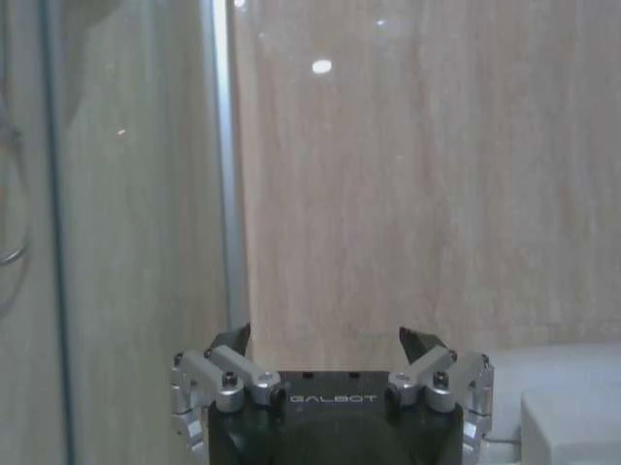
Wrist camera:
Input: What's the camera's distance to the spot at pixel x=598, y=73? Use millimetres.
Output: Close to 568 millimetres.
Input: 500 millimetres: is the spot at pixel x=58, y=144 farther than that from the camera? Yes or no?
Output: Yes
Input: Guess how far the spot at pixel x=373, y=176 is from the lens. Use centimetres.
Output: Depth: 59.7 centimetres.
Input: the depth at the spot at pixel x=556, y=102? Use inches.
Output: Close to 22.6 inches.
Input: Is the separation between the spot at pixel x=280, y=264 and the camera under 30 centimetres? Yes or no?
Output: No
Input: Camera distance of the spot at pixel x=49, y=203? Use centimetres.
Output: The camera is 64.2 centimetres from the spot at pixel x=49, y=203.
